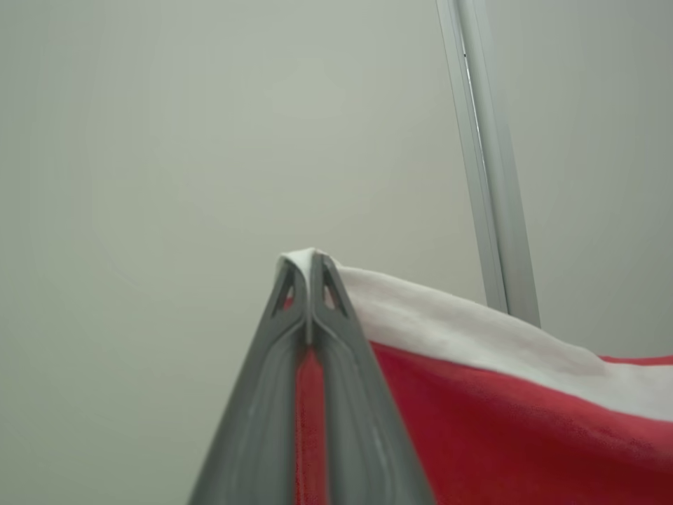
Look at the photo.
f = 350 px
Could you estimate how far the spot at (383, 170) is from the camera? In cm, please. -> Around 47.9 cm.
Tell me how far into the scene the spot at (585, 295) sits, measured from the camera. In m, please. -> 0.489 m from the camera.
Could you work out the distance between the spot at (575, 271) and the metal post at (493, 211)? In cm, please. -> Roughly 13.9 cm in a straight line.
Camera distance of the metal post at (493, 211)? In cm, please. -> 49.1 cm or so.
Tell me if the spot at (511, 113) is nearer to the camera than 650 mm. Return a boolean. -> true
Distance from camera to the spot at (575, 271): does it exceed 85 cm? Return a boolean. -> false
